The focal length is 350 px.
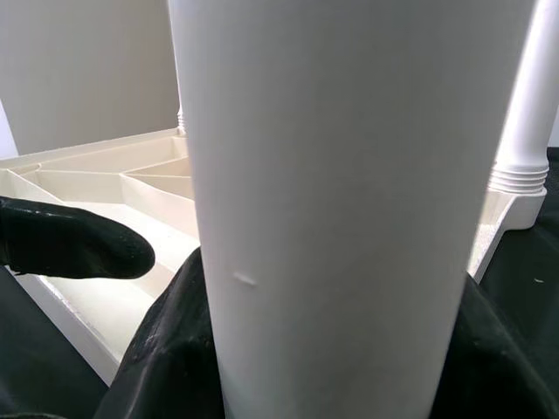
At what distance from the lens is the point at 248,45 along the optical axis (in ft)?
0.158

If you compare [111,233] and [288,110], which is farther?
[111,233]

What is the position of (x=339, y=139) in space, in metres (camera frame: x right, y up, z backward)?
(0.008, 0.009, -0.050)

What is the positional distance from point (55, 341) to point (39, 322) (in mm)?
25

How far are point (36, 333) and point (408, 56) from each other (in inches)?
9.96

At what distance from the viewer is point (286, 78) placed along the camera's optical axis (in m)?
0.048

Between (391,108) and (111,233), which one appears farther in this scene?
(111,233)

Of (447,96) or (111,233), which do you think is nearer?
(447,96)

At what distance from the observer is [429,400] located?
0.200ft

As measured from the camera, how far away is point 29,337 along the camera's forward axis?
0.686 feet

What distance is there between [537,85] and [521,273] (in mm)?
165

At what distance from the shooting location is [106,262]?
0.113 meters

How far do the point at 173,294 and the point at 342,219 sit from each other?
34 mm

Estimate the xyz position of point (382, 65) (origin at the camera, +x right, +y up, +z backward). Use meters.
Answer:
(0.013, 0.018, -0.046)

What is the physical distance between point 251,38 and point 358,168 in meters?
0.023

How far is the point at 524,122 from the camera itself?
1.054ft

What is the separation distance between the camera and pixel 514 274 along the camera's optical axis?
0.297m

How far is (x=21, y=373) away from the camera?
0.607 feet

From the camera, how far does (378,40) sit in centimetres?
4.5

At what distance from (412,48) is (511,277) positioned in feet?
1.027

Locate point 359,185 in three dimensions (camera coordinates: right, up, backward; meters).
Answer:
(0.012, 0.003, -0.052)
